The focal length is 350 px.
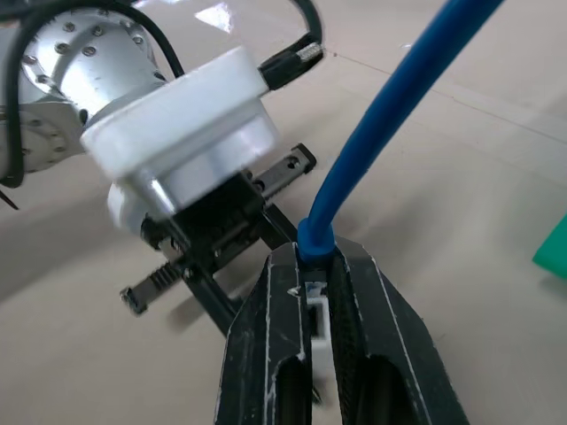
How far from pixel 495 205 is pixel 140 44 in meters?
0.198

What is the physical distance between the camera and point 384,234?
0.602 ft

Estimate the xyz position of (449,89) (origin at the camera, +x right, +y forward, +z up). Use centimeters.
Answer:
(12.4, 25.3, 9.0)

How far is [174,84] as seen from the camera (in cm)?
8.7

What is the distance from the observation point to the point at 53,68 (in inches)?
5.82

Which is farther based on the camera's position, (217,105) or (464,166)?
(464,166)

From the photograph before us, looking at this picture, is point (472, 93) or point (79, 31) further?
point (472, 93)

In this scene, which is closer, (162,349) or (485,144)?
(162,349)

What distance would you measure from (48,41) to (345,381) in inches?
6.78

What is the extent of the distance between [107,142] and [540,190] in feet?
0.689

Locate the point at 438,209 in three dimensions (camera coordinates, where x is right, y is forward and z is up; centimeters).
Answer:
(8.7, 18.8, 0.2)

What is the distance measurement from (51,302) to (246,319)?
169 mm

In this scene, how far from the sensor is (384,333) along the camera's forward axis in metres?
0.061

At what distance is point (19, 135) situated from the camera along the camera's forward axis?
0.495ft

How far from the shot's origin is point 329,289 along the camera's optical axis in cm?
8.2

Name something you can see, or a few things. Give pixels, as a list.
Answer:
- blue cable (389, 124)

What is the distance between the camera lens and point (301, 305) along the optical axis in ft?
0.218

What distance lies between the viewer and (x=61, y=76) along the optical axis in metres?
0.149
